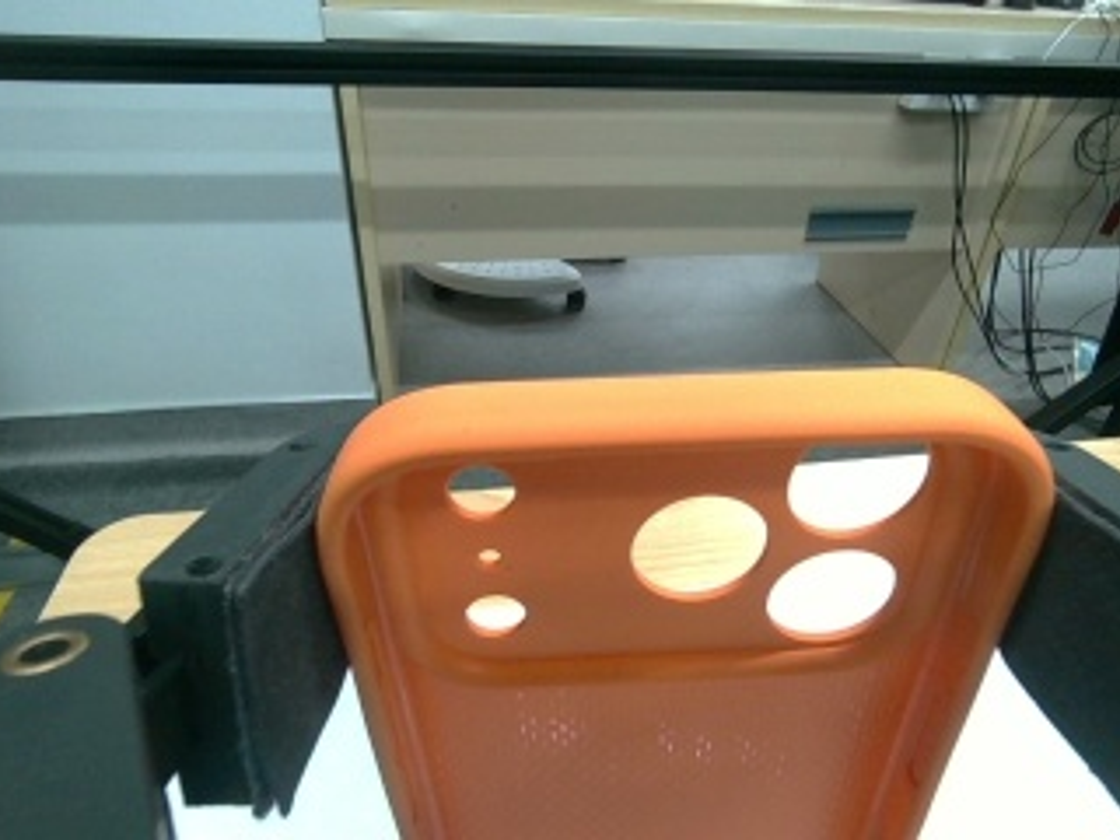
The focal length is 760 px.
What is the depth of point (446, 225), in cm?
131.6
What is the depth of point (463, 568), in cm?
8.0
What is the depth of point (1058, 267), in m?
1.585
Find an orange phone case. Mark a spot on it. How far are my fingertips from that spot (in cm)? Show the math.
Where the fingertips would meet: pixel (654, 469), depth ≈ 11.4 cm
Orange phone case: pixel (600, 698), depth ≈ 9.0 cm
Ahead = object depth − fingertip depth = 9.0 − 11.4 = -2.4 cm
Right of the fingertips ≈ -0.8 cm
Down from the fingertips ≈ 2.6 cm
Straight-line distance = √(ahead² + right² + down²) = √((-2.4)² + (-0.8)² + 2.6²) = 3.6 cm
